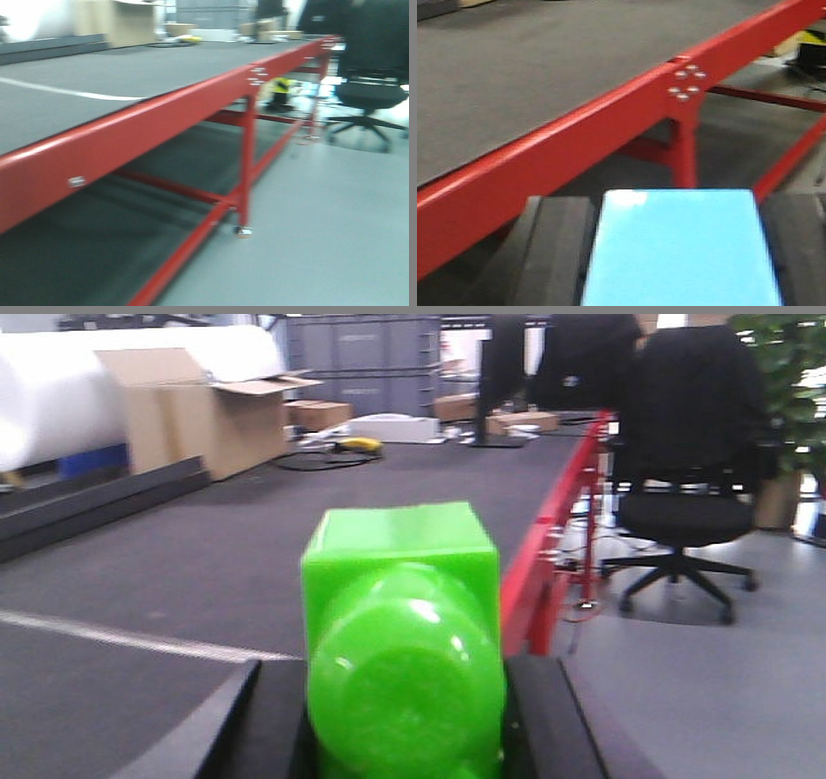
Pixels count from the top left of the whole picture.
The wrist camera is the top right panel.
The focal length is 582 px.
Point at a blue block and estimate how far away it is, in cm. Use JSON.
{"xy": [682, 268], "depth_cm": 9.3}
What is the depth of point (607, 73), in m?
1.13
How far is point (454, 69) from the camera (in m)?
1.23
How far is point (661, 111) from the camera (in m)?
1.13
